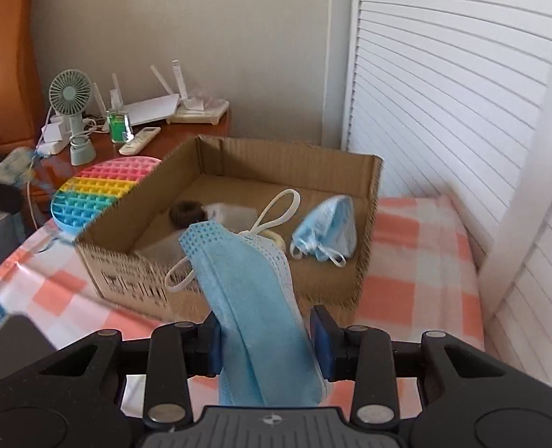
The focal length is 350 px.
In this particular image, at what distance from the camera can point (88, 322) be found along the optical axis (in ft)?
1.003

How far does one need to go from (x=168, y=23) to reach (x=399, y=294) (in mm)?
873

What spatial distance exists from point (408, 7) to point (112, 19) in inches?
29.38

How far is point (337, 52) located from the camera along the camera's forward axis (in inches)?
34.95

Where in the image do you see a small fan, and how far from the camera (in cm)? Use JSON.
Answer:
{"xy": [71, 104], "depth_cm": 63.5}

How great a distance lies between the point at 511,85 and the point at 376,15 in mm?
483

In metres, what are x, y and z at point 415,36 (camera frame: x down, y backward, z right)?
(-0.326, -0.518, 0.242)

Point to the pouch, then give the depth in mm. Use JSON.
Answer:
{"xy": [12, 165], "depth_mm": 183}

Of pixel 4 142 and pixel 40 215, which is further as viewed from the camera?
pixel 4 142

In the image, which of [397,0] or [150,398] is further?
[397,0]

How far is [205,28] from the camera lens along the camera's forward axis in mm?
833

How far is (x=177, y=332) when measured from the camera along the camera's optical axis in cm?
9.4

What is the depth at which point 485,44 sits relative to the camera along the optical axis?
34.0 cm

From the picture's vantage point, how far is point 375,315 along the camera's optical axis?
0.313m

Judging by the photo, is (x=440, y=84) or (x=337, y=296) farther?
(x=440, y=84)

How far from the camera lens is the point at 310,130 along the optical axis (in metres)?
1.046

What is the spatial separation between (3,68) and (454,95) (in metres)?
0.968

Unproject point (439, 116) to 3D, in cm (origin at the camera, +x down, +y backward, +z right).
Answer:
(-16.6, -48.8, 25.2)

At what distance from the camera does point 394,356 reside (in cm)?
8.6

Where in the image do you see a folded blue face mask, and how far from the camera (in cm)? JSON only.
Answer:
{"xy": [244, 279], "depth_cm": 12.5}
